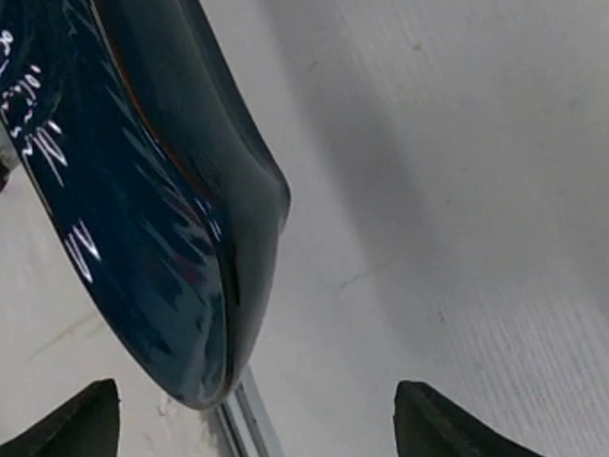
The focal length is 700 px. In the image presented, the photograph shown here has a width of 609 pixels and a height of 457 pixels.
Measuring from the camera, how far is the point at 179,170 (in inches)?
6.63

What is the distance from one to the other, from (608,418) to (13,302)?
38.8 centimetres

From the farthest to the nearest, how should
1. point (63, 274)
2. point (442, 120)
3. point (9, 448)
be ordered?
1. point (63, 274)
2. point (442, 120)
3. point (9, 448)

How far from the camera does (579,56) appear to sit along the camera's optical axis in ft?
1.018

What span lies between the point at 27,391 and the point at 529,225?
355mm

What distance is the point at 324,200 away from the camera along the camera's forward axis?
14.53 inches

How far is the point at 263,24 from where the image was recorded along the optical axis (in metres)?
0.392

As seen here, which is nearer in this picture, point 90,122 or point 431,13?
point 90,122

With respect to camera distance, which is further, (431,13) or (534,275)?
(431,13)

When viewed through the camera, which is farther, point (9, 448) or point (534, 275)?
point (534, 275)

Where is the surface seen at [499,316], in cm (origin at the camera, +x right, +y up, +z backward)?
(8.8, -4.1, -32.2)

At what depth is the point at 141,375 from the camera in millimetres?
423

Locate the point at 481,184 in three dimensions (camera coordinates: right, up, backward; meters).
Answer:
(0.080, 0.019, -0.329)

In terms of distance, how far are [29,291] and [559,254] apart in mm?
348

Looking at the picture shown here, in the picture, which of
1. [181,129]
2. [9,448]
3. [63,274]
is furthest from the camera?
[63,274]

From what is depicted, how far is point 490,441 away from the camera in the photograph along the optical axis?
105 mm

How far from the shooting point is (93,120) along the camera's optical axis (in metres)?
0.185

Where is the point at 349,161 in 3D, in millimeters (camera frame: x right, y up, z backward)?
(22, 33, -363)

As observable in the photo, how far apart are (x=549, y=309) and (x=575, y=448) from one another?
0.061m

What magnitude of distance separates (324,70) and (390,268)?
109mm

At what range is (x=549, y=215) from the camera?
313 mm

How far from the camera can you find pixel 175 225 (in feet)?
0.563

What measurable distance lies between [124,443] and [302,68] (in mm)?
252
